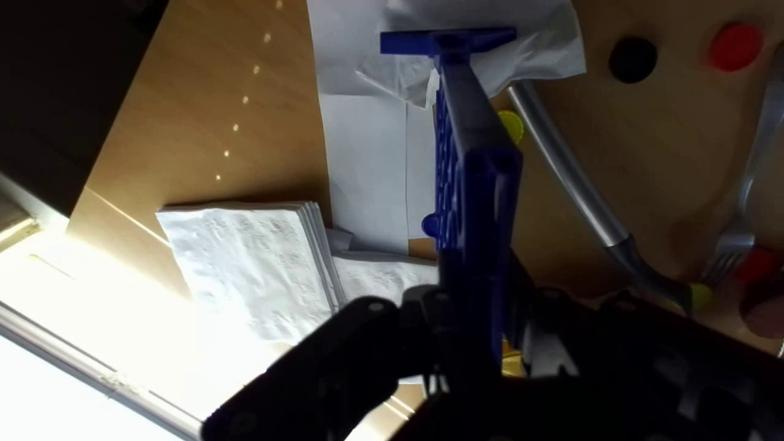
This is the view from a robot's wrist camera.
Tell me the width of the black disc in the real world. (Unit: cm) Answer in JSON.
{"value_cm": 3.2}

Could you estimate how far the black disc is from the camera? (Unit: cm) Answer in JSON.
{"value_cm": 32.8}

